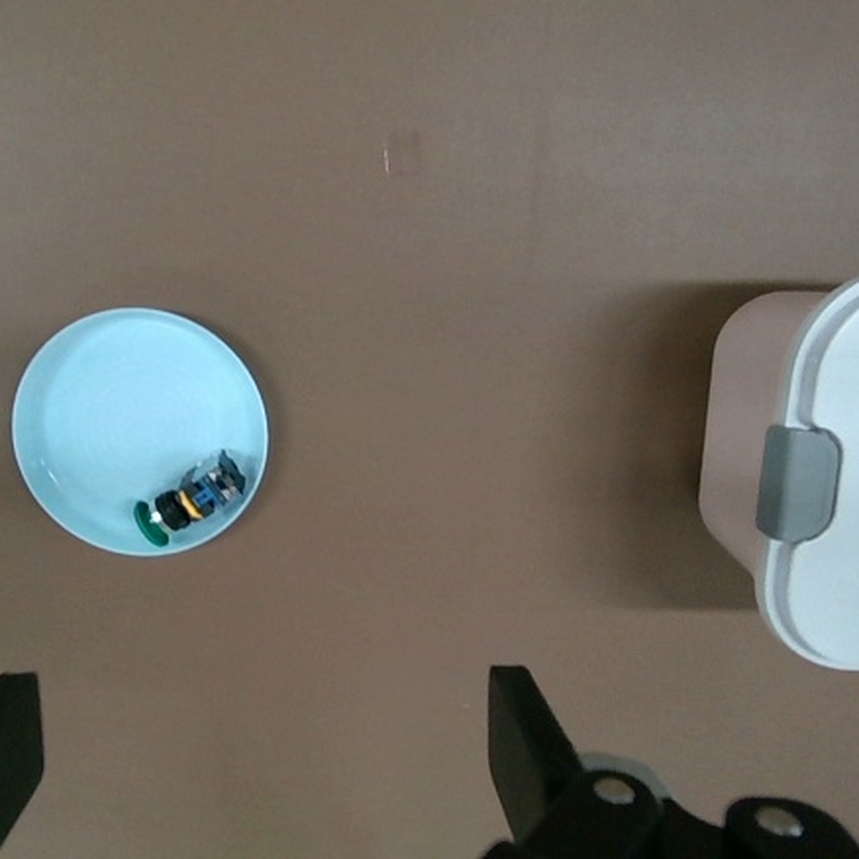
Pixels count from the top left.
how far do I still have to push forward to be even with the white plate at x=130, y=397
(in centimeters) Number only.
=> 39.8
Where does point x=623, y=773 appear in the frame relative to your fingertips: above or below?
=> below
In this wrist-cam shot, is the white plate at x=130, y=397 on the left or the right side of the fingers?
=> left
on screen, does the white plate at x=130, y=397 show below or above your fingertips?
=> above
